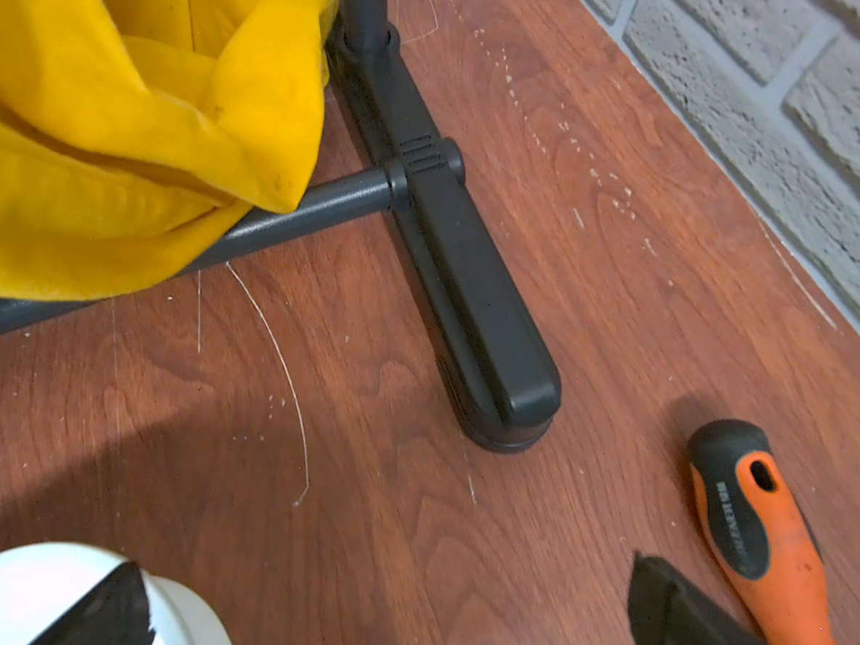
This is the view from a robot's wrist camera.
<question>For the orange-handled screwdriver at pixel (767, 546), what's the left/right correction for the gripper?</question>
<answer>Best guess: 12.6cm to the right.</answer>
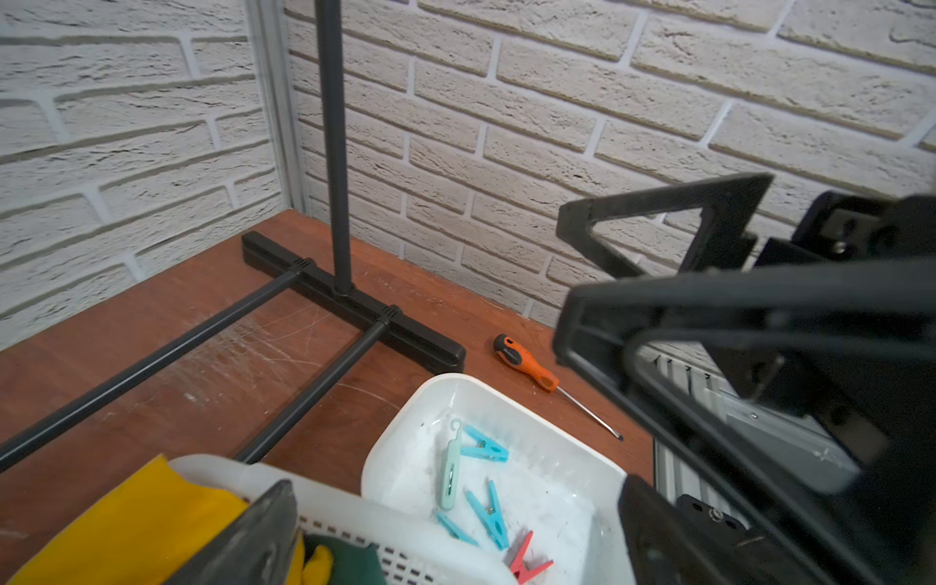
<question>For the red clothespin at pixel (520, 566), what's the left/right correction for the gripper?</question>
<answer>Best guess: 5.4cm to the right.</answer>
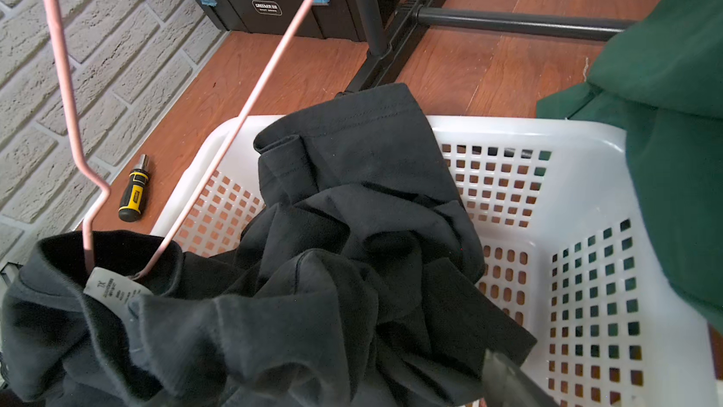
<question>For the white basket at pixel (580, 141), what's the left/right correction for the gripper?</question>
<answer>Best guess: 13.8cm to the right.</answer>
